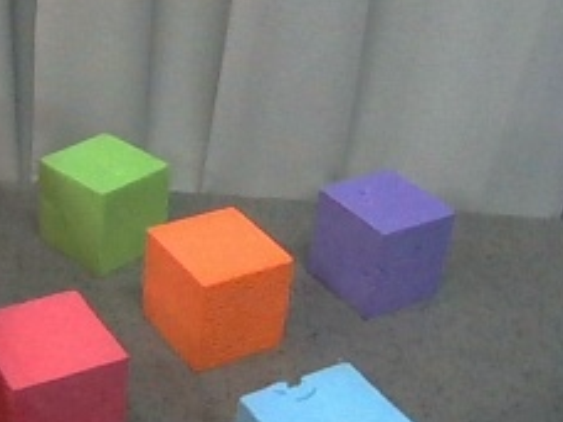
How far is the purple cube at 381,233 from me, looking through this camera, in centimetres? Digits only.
57.2

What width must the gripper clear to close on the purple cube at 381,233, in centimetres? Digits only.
8.1

